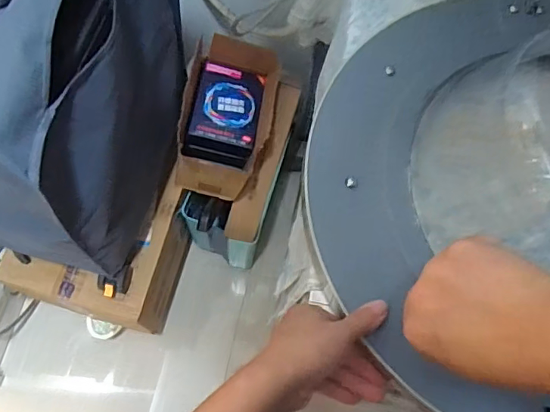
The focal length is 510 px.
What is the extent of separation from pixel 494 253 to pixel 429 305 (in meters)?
0.05

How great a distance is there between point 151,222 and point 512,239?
0.68 meters

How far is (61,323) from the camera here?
1.41m

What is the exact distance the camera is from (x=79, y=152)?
560 millimetres

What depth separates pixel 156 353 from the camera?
231.3 centimetres

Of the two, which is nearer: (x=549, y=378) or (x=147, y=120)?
(x=549, y=378)

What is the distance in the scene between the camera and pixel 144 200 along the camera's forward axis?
0.87 m

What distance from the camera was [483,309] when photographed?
28.0 centimetres

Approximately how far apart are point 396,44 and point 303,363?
0.35 meters

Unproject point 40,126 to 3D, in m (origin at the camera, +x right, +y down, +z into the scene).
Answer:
(-0.223, -0.075, 0.474)

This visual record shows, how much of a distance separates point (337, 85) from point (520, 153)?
0.642 feet

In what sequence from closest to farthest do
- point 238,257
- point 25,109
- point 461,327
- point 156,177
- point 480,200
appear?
point 461,327, point 25,109, point 480,200, point 156,177, point 238,257

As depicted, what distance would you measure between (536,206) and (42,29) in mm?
498

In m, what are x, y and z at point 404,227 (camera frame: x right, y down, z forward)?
(0.115, 0.020, 0.467)

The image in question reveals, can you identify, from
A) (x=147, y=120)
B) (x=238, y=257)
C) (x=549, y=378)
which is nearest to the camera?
(x=549, y=378)

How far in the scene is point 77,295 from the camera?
94.0cm

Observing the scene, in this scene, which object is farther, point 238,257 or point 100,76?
point 238,257

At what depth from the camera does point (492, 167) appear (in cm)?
52.6

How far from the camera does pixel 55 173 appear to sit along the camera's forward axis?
54.3 cm

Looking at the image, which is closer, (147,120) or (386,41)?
(386,41)

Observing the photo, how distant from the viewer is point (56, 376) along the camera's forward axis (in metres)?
1.50

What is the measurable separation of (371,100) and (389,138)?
4.4 cm

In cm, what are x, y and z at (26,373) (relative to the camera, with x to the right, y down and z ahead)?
(-67.3, 45.4, 134.8)
